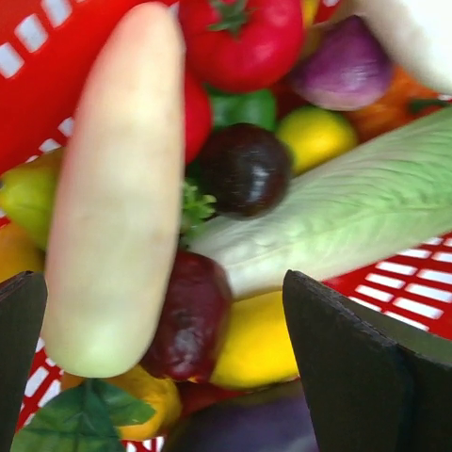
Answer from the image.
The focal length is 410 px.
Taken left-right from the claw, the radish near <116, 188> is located 2.3 cm left.
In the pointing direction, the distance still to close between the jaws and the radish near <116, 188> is 5.9 cm.
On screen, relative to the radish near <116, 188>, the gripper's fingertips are lower.
